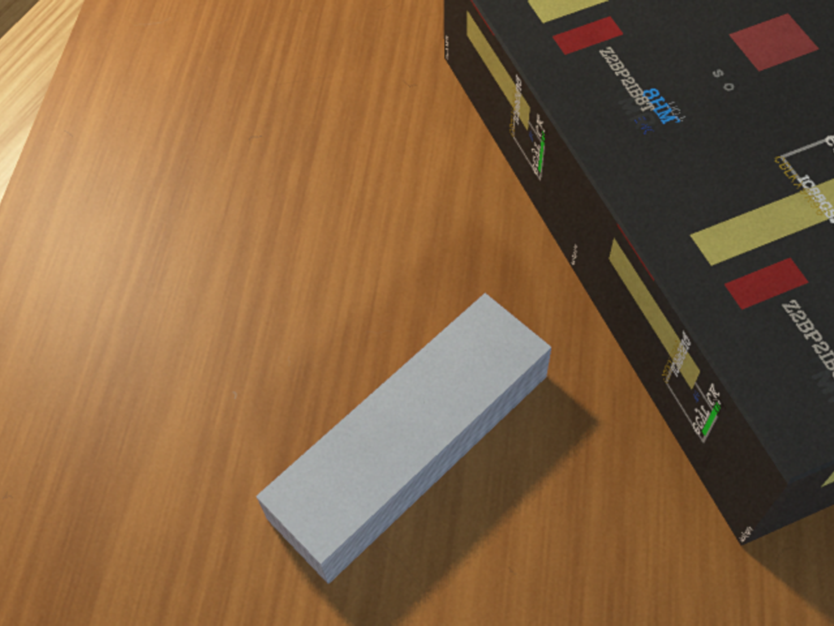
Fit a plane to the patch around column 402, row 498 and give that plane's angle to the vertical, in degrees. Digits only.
0
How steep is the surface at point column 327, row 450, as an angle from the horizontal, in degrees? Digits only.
0
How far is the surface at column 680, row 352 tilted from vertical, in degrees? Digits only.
0
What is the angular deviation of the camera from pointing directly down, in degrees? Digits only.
30
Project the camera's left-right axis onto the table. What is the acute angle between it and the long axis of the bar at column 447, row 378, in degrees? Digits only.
45
